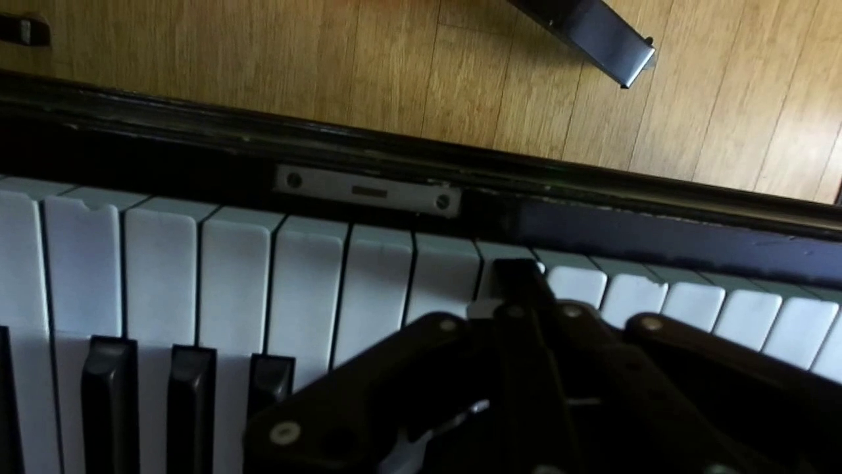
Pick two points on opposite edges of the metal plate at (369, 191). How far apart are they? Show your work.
True size ≈ 6.8 cm
Edge pixels: (277, 178), (459, 203)
Size in the image = √((459 - 277)² + (203 - 178)²) = 184 px
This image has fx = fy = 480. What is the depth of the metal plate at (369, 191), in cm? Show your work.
Depth = focal length · true size / size in the image = 480 · 6.8 / 184 = 17.7 cm
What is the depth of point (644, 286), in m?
0.176
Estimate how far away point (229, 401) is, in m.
0.178
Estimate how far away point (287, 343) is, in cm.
17.3
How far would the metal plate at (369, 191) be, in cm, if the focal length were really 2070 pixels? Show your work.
Depth = focal length · true size / size in the image = 2070 · 6.8 / 184 = 76.5 cm
